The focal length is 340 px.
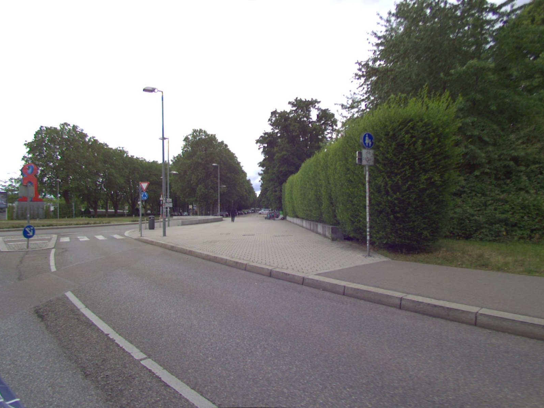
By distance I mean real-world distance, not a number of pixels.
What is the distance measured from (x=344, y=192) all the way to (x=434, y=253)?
4.14 meters

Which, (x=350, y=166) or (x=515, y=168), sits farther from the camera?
(x=515, y=168)

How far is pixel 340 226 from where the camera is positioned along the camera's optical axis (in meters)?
13.1

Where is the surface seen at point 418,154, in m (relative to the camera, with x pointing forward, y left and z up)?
(8.88, -3.73, 1.22)

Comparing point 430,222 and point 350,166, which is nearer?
point 430,222

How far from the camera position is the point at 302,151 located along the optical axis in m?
42.5

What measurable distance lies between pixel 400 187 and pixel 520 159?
312 inches

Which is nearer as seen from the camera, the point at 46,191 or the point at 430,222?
the point at 430,222

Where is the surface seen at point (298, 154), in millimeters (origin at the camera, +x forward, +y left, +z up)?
(41955, -3175, 5912)

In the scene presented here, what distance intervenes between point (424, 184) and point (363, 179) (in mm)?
1812

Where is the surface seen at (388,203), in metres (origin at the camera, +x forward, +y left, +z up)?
(9.17, -3.07, 0.01)

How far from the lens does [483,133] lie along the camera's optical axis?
1327 cm

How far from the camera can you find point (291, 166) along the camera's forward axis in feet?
130

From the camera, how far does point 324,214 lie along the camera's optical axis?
15.6 metres

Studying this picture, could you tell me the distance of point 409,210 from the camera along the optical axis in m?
9.13

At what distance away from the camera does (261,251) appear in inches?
377

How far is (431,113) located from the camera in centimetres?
884

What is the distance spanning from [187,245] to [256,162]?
39770 millimetres

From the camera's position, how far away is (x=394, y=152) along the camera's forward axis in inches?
350

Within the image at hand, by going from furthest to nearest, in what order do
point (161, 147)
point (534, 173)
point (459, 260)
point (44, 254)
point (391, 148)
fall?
1. point (161, 147)
2. point (534, 173)
3. point (44, 254)
4. point (391, 148)
5. point (459, 260)

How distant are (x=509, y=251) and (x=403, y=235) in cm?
243

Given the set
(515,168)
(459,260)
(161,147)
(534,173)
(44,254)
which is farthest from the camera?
(161,147)

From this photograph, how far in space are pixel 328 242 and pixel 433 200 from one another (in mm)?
3729
